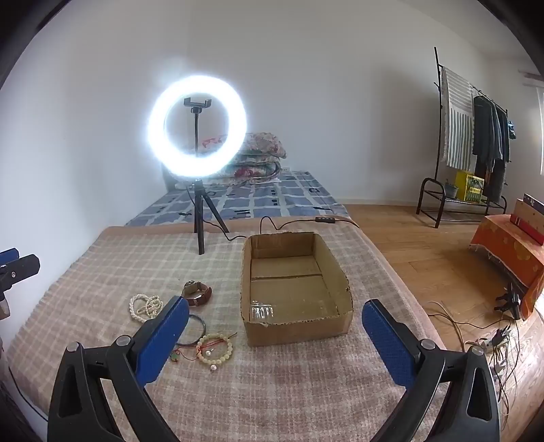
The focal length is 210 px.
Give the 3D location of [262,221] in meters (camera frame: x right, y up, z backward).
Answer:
(-0.040, 0.052, -0.720)

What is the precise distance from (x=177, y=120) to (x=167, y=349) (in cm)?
169.3

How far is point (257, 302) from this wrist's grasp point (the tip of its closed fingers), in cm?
26.5

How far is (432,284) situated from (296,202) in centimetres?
82.8

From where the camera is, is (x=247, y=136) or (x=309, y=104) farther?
(x=309, y=104)

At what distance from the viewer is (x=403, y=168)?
1713 millimetres

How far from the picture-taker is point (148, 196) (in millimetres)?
1034

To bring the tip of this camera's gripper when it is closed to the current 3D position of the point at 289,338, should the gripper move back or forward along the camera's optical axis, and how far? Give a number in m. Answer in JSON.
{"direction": "forward", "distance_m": 0.157}

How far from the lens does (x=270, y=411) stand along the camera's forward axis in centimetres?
19.9

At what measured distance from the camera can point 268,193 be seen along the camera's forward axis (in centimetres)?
109.5

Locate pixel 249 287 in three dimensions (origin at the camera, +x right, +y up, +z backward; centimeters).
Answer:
(-4.9, -10.2, -40.5)

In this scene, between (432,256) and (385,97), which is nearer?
(432,256)

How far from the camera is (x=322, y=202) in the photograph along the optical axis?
975 millimetres

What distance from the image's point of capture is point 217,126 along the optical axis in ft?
4.982

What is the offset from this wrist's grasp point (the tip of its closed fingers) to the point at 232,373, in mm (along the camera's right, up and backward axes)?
(-61, -161, -121)

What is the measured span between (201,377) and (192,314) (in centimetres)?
13.2

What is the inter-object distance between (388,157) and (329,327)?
6.354 ft

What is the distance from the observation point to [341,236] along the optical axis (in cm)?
61.1

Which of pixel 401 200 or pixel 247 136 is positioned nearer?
pixel 247 136

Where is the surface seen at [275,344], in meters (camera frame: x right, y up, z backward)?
(0.003, -0.169, -0.297)

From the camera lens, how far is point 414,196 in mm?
1842

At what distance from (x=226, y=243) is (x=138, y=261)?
0.269 meters

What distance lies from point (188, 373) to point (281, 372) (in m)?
0.138

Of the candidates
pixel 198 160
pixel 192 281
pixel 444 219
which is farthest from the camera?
pixel 444 219

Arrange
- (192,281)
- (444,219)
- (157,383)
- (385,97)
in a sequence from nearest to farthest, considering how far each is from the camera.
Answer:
(157,383) → (192,281) → (385,97) → (444,219)

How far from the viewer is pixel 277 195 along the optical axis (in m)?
1.064

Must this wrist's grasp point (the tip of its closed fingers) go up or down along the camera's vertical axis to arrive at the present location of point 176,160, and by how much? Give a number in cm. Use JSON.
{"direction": "up", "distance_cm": 23.8}
